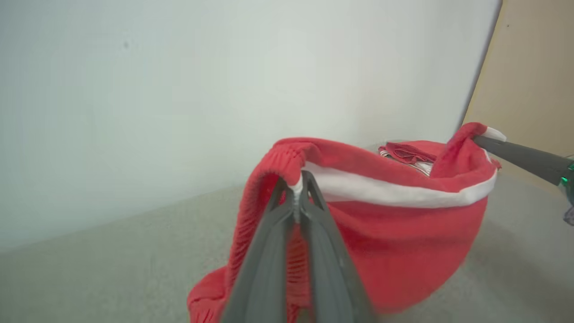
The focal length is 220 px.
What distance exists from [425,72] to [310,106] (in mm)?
579

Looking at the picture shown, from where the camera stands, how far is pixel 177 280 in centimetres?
23.3

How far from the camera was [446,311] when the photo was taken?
0.22m

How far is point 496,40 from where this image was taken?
0.86 meters

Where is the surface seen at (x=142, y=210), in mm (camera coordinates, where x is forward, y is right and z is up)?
(496, -335, -92)

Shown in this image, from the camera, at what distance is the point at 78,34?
0.34 metres

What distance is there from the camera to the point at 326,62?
2.013ft

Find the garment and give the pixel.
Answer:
(394, 250)

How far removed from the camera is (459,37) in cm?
88.6

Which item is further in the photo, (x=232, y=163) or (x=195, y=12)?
(x=232, y=163)

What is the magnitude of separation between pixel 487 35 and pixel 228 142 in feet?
4.25

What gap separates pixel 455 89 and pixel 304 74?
2.953 ft

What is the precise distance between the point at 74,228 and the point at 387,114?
39.25 inches

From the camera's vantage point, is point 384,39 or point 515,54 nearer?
point 384,39

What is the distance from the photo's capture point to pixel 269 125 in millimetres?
593

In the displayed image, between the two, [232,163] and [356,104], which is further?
[356,104]

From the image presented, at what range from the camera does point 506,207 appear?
1.281ft

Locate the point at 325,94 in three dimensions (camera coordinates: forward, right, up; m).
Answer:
(0.654, 0.118, 0.231)
